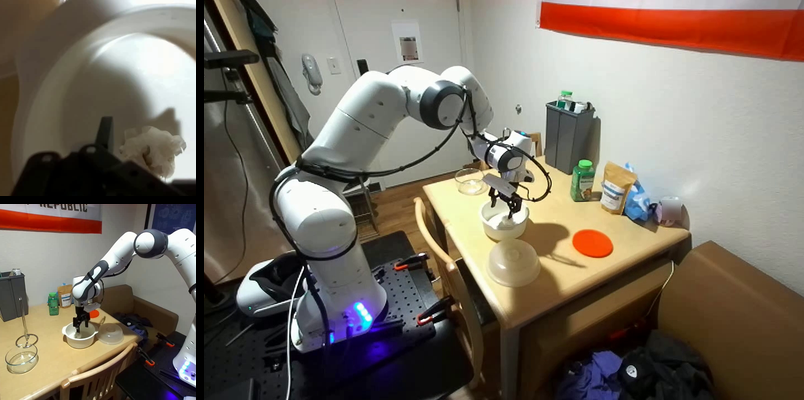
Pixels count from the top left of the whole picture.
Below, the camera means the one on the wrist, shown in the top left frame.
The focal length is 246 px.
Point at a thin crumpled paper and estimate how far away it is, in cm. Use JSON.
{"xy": [163, 147], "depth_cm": 21.6}
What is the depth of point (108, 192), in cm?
9.6
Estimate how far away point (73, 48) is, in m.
0.150
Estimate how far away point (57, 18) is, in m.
0.143
